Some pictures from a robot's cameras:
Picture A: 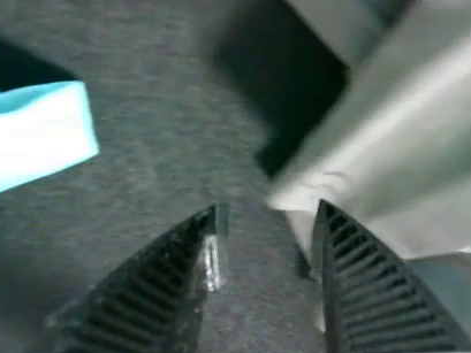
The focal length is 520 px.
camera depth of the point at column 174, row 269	11 cm
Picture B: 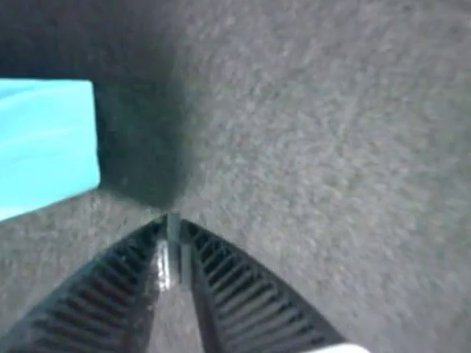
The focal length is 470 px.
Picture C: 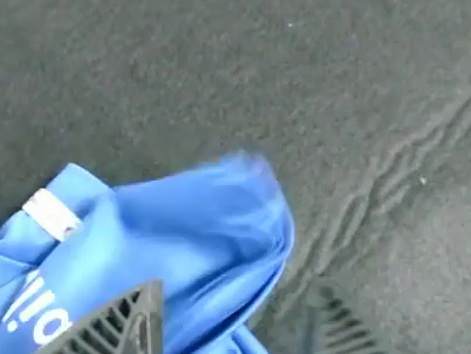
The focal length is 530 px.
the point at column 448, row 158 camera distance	21 cm
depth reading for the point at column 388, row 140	22 cm
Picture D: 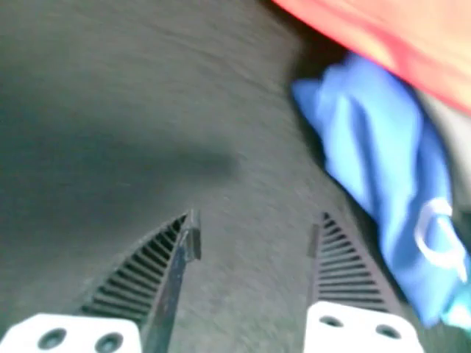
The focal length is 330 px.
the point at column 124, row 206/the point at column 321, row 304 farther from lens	the point at column 124, row 206
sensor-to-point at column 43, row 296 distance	17 cm
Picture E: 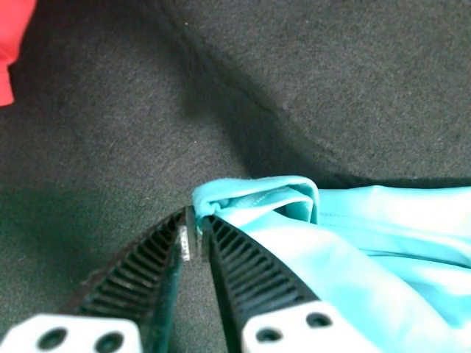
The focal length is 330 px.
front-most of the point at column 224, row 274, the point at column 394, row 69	the point at column 224, row 274
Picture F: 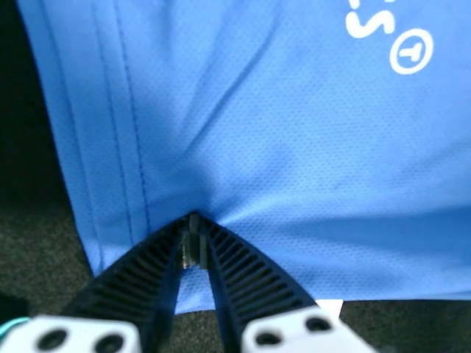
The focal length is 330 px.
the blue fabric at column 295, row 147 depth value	13 cm
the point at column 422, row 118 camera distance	14 cm
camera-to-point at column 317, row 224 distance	14 cm
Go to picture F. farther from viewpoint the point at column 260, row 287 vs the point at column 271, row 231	the point at column 271, row 231
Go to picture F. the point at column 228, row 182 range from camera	14 cm
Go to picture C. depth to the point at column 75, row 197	22 cm
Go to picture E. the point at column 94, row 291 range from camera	8 cm
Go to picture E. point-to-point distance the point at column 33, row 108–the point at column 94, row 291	17 cm
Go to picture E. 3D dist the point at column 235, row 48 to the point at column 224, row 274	14 cm
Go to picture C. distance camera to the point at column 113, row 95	25 cm
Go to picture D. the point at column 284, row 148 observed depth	22 cm
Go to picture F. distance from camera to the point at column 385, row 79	13 cm
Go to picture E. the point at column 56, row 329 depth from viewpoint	7 cm
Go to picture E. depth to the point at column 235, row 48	19 cm
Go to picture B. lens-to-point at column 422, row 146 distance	16 cm
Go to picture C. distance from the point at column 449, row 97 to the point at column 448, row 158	3 cm
